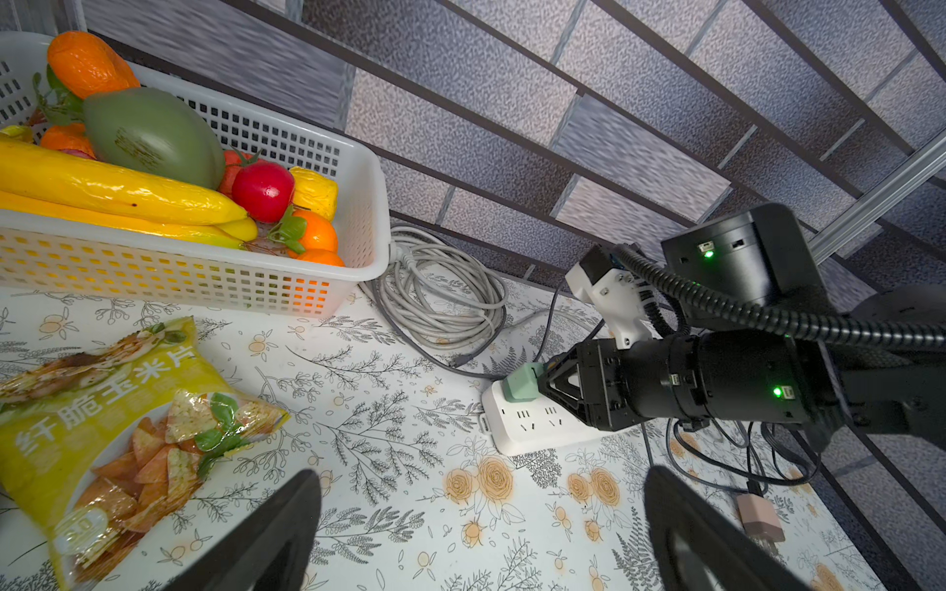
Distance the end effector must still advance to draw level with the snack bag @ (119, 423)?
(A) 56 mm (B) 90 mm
B
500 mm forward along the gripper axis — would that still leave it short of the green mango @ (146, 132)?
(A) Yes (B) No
B
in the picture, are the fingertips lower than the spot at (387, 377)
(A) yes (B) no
A
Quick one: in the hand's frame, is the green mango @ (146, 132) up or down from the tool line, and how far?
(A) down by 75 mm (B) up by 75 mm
B
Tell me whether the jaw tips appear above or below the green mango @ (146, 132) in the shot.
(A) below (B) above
A
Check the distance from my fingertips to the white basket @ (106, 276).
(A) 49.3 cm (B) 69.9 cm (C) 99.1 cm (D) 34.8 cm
D
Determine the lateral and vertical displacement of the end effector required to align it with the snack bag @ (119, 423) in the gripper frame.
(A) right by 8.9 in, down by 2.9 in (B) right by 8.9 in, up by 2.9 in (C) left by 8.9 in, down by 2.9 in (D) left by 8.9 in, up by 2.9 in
C
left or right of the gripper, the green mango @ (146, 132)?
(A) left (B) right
A
